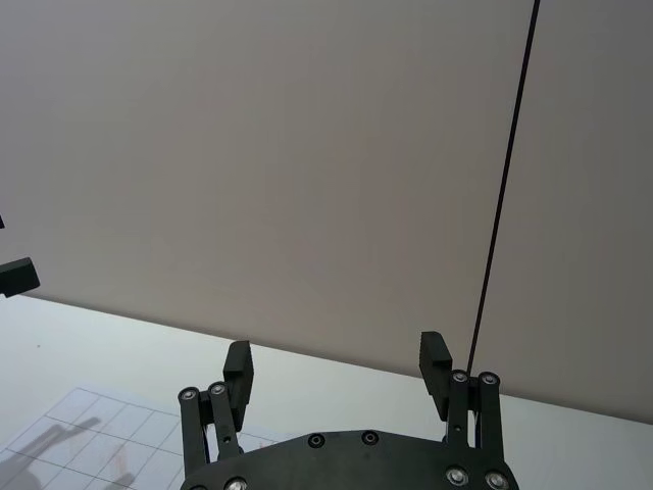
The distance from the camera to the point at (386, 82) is 352 millimetres.
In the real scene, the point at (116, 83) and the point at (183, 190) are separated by 137 millimetres, point to point.
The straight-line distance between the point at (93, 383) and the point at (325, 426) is 258 millimetres.
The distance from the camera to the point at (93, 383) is 433 millimetres.
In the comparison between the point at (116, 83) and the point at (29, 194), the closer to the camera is the point at (116, 83).
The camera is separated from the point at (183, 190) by 467 millimetres.
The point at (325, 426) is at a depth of 388 millimetres.
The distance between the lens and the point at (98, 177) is 505 millimetres.
